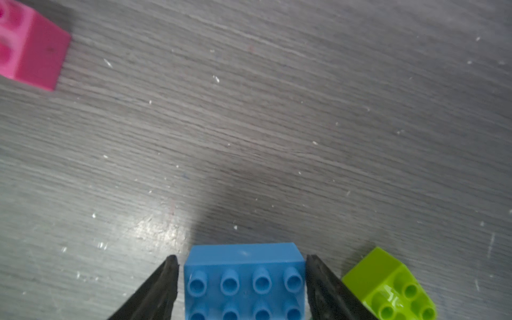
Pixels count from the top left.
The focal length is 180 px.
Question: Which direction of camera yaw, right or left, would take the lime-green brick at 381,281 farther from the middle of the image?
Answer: Left.

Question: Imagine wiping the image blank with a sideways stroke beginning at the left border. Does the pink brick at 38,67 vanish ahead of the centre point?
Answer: Yes.

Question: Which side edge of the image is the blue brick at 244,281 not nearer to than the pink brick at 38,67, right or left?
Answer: Left.

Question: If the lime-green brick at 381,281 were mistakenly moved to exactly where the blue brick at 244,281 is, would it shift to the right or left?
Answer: Left.

